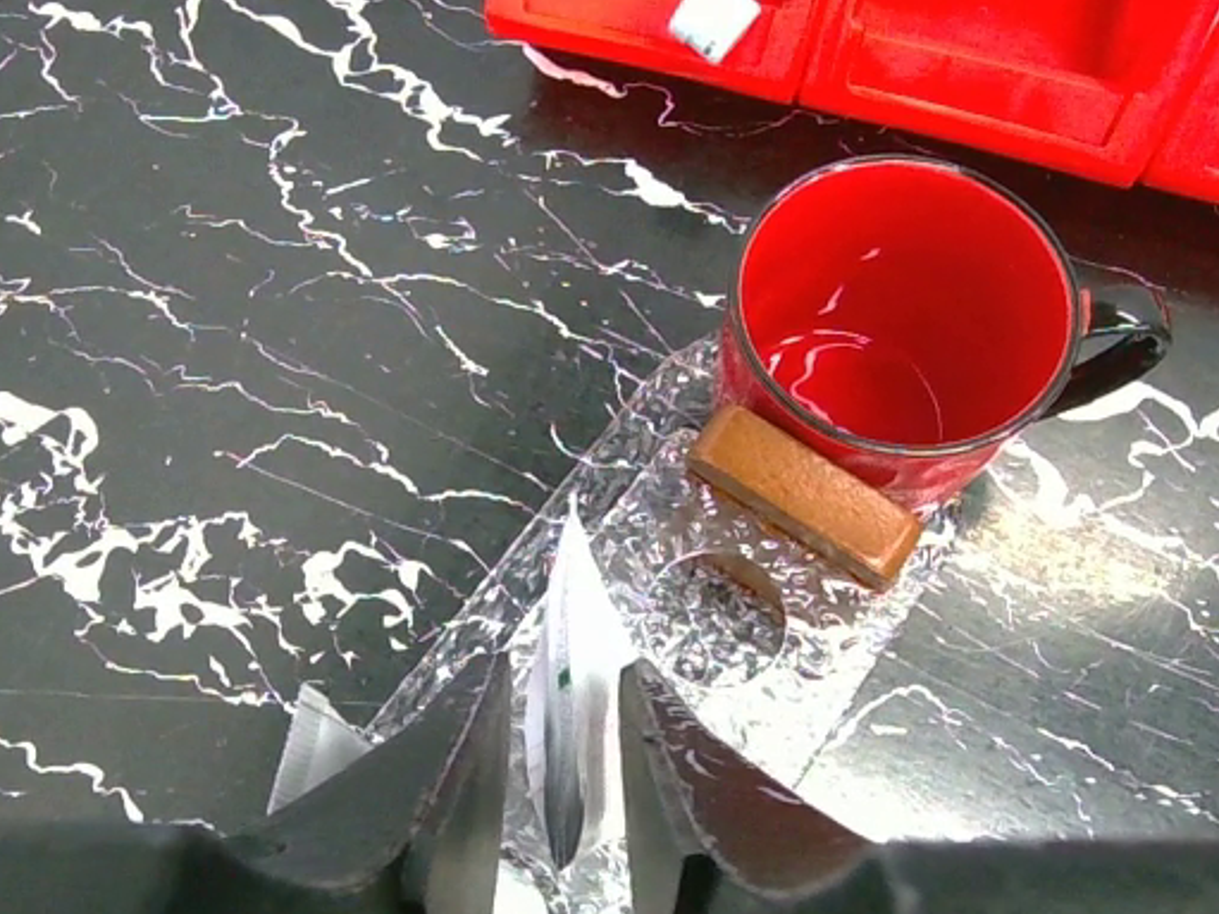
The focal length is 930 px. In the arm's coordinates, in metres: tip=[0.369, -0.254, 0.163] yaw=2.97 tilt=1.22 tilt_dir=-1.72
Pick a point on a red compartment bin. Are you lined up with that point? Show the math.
Red compartment bin: at (1060, 75)
Going straight down, the gripper lands at: (561, 682)
Error right in the image ≈ 0.159 m
Error up in the image ≈ 0.230 m
Image right, in the arm's axes = (cos(yaw), sin(yaw)) = (cos(2.97), sin(2.97)) = (-0.985, 0.171)
Image up, in the arm's axes = (-sin(yaw), cos(yaw)) = (-0.171, -0.985)
Move = error right × image right + error up × image up = 0.159 × (-0.985, 0.171) + 0.230 × (-0.171, -0.985) = (-0.196, -0.199) m
Goal = tip + move = (0.369, -0.254) + (-0.196, -0.199) = (0.173, -0.453) m
Distance to move = √((-0.196)² + (-0.199)²) = 0.279 m
Lined up (within 0.02 m)? 0.279 ≥ 0.02, so no
